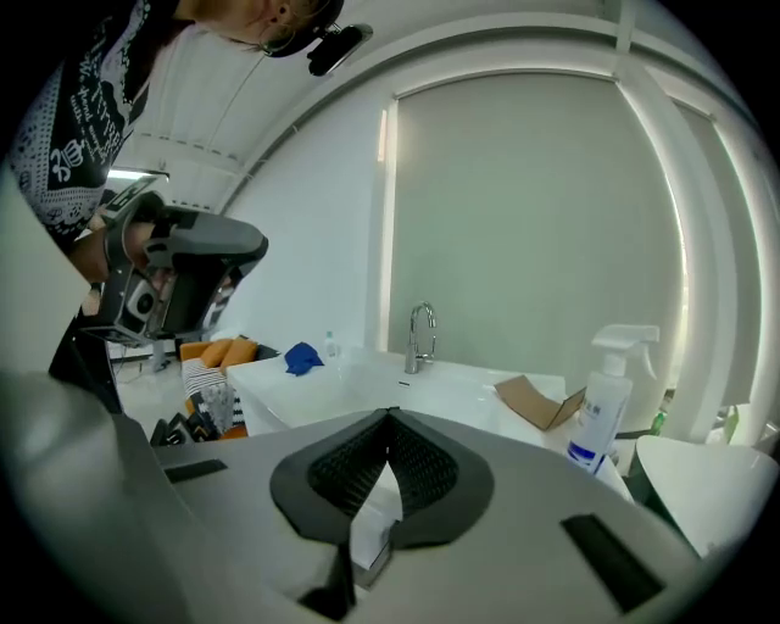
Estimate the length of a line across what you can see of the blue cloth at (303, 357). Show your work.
Real size ≈ 12.4 cm
Edges: (287, 365), (316, 351)
Size in pixels = √((316 − 287)² + (365 − 351)²) = 32 px
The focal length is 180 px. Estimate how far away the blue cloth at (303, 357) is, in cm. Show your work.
Depth = focal length × real size / size in pixels = 180 × 12.4 / 32 = 69.8 cm
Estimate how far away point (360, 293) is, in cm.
81.8
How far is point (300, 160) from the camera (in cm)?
108.1
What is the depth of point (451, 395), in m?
0.53
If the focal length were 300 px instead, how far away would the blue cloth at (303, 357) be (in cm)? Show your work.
Depth = focal length × real size / size in pixels = 300 × 12.4 / 32 = 116.2 cm
